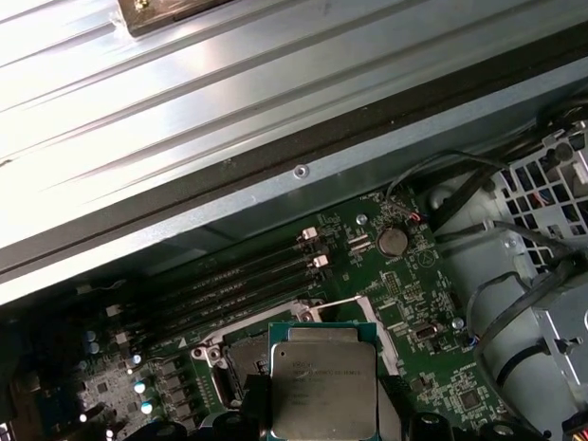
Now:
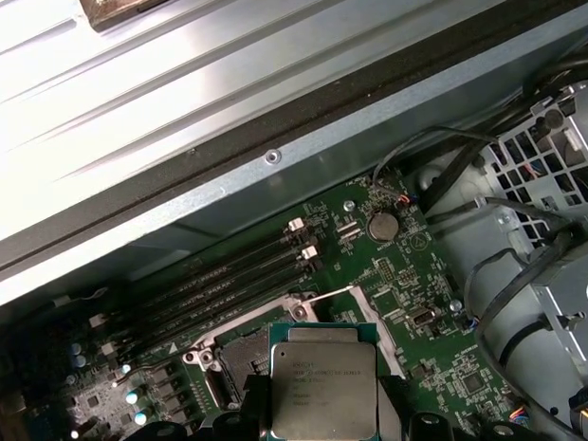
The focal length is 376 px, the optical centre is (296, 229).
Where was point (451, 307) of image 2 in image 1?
[453, 325]
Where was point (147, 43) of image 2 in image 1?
[180, 50]
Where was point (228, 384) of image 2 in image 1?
[232, 382]
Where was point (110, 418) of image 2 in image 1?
[117, 405]
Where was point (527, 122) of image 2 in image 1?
[539, 153]
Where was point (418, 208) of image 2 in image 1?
[428, 226]
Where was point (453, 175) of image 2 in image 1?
[464, 198]
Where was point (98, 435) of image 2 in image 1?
[104, 421]
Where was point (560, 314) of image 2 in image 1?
[557, 338]
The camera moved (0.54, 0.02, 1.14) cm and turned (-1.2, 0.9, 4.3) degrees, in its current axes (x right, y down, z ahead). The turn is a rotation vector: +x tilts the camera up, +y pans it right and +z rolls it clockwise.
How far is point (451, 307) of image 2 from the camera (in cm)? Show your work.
In image 1: (453, 325)
Lens distortion: small
Corrected for the turn = (453, 325) rotated by (1.2, -0.9, -4.3) degrees = (452, 304)
Disparity in y = 304 - 307 = -3 px, too small to triangulate
Depth by eye ≈ 25.8 cm
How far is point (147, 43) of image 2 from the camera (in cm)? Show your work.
In image 1: (180, 50)
Lens distortion: small
Corrected for the turn = (180, 50) rotated by (1.2, -0.9, -4.3) degrees = (159, 49)
Disparity in x = 159 - 147 = 12 px
Pixels from centre = 159 - 296 = -137 px
Depth = (focal length * move right - pixels from centre * move ahead) / disparity = (376 * 0.54 - (-137) * 1.14) / 12 = (203.04 - (-156.18)) / 12 = 359.22 / 12 = 29.9 cm
